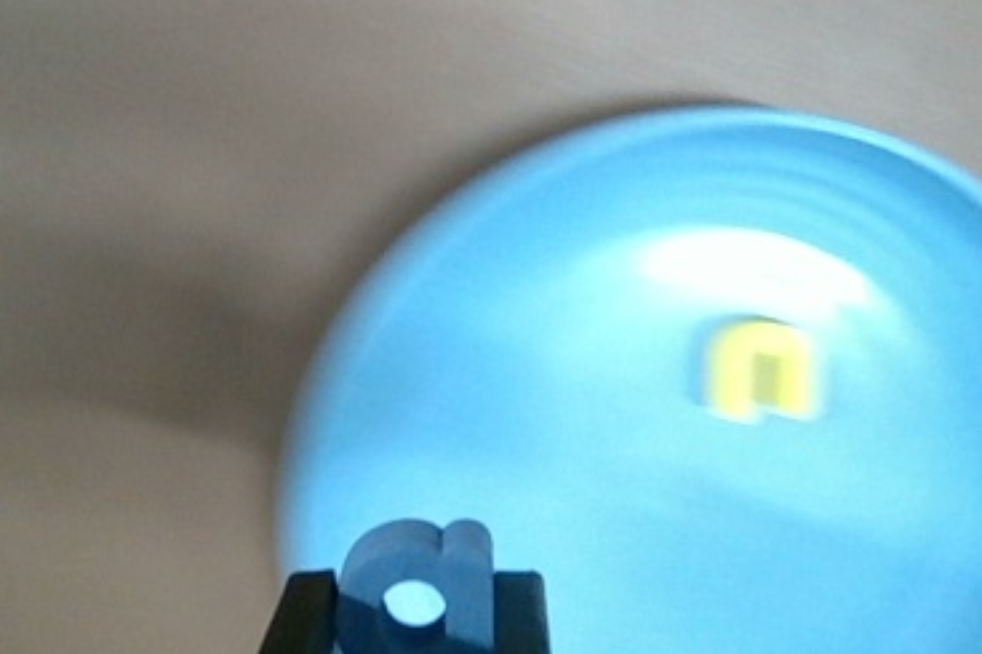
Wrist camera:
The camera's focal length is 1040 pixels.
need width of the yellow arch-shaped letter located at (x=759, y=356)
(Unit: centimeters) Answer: Maybe 2.6 centimetres.
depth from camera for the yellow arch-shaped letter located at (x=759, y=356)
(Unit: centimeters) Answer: It's about 24.9 centimetres away.
